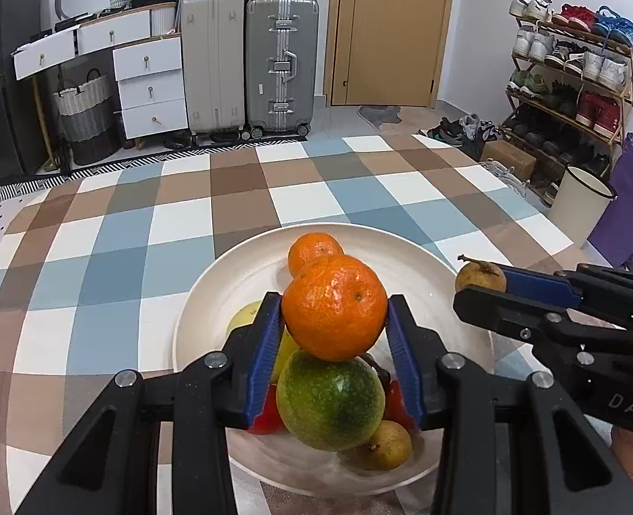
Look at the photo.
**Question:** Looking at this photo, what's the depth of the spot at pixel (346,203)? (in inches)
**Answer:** around 12.6 inches

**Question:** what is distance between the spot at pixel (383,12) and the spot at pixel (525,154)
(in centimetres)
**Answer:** around 132.8 centimetres

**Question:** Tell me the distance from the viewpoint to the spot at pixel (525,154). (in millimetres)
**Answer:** around 1180 millimetres

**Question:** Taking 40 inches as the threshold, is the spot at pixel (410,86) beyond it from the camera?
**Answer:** yep

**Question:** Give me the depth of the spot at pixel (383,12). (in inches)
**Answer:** around 60.7 inches

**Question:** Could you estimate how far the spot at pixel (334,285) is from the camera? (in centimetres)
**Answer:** around 10.9 centimetres

